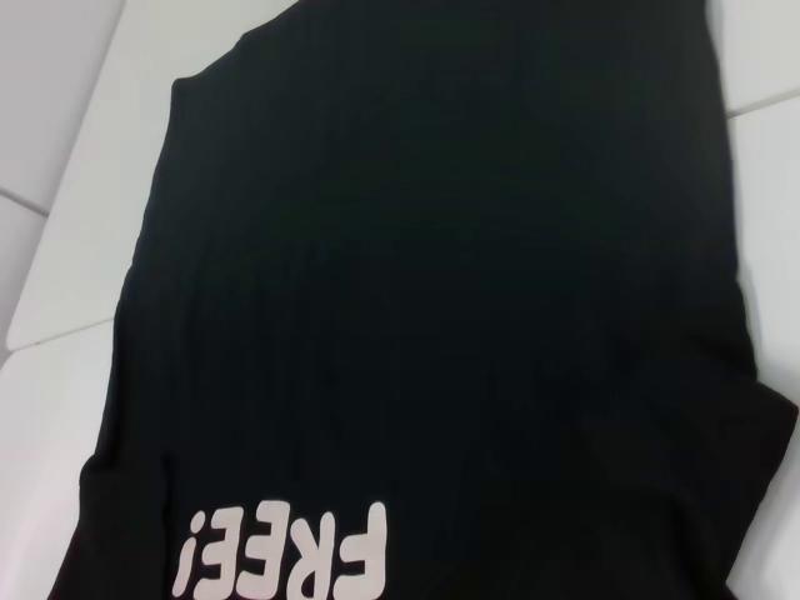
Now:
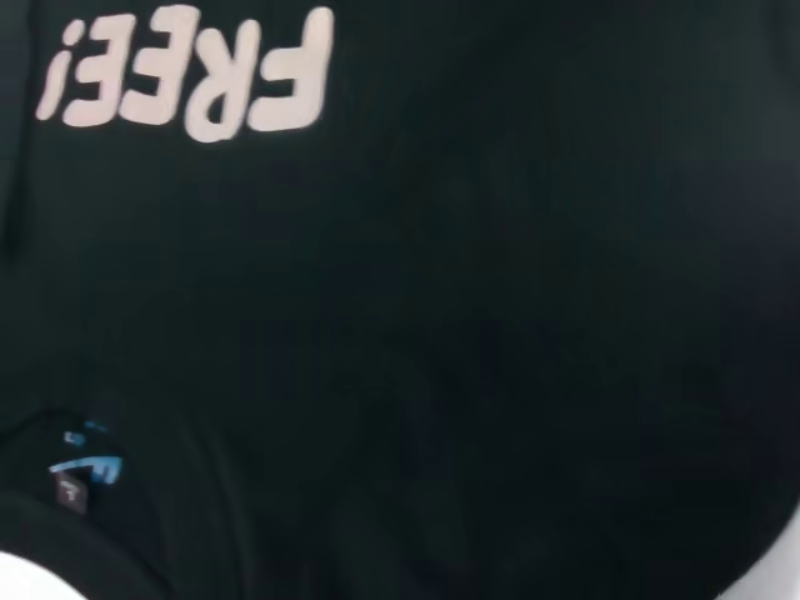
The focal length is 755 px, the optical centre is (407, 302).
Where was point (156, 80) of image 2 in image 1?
[263, 562]
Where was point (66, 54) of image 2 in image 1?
[193, 540]
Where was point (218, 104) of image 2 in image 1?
[310, 581]
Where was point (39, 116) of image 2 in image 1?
[174, 594]
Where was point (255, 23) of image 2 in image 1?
[332, 515]
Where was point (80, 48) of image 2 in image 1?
[204, 535]
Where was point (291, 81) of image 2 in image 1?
[362, 562]
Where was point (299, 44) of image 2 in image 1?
[365, 531]
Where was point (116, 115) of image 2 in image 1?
[234, 592]
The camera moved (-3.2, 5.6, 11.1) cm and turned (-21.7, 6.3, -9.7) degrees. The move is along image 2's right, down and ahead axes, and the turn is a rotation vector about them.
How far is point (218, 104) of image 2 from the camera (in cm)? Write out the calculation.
Match in image 1: (310, 581)
Lens distortion: small
Corrected for the turn = (310, 581) rotated by (21.7, -6.3, 9.7) degrees = (211, 261)
Shift in y = 261 - 104 = 157 px
Pixels from centre = 261 - 302 = -41 px
Depth = (focal length * move down - pixels from centre * move ahead) / shift = (755 * 5.6 - (-41) * 11.1) / 157 = (4228 - (-455.1)) / 157 = 4683.1 / 157 = 29.8 cm
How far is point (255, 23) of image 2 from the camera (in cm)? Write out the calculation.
Match in image 1: (332, 515)
Lens distortion: small
Corrected for the turn = (332, 515) rotated by (21.7, -6.3, 9.7) degrees = (239, 203)
Shift in y = 203 - 23 = 180 px
Pixels from centre = 203 - 302 = -99 px
Depth = (focal length * move down - pixels from centre * move ahead) / shift = (755 * 5.6 - (-99) * 11.1) / 180 = (4228 - (-1098.9)) / 180 = 5326.9 / 180 = 29.6 cm
